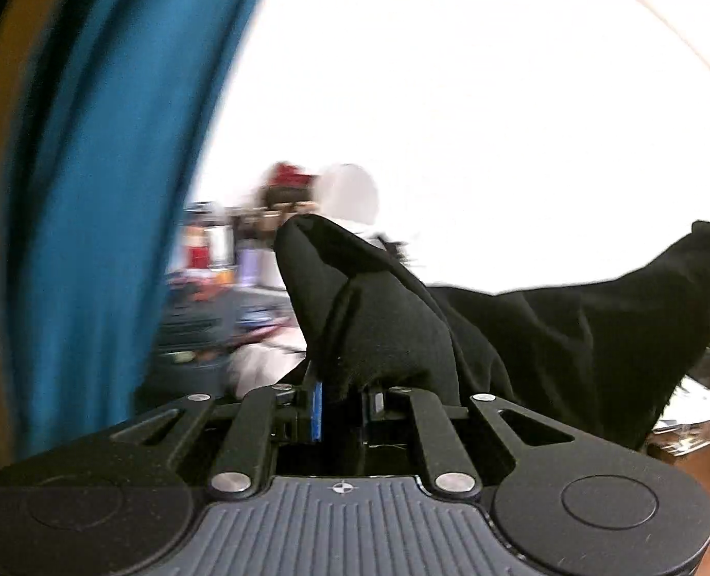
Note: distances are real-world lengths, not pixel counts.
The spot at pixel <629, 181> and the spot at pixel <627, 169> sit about 4.7 cm from each other.
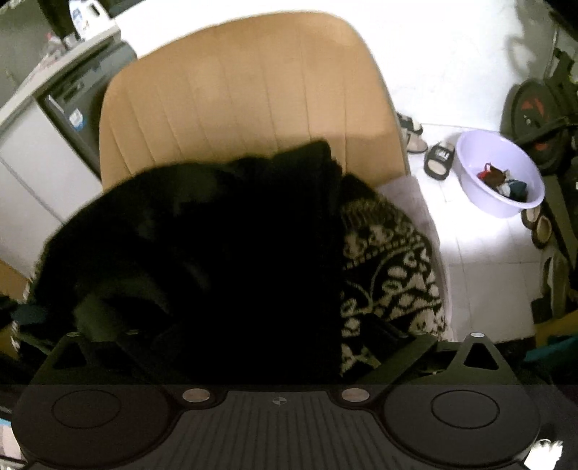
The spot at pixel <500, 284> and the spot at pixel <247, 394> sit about 115.3 cm from each other.
